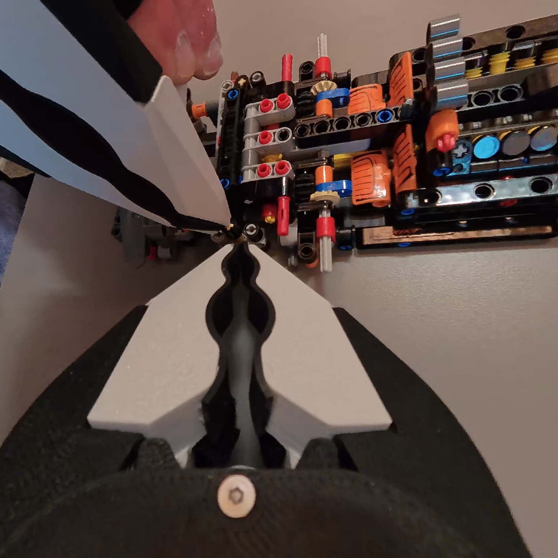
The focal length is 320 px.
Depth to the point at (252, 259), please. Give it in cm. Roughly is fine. 12 cm
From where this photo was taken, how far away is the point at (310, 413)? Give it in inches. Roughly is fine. 3 in
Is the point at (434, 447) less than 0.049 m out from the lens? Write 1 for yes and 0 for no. 0
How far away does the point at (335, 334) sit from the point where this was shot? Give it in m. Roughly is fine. 0.09 m
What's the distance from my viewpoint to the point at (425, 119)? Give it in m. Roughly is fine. 0.13 m
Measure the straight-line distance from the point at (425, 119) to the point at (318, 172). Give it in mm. 42 mm
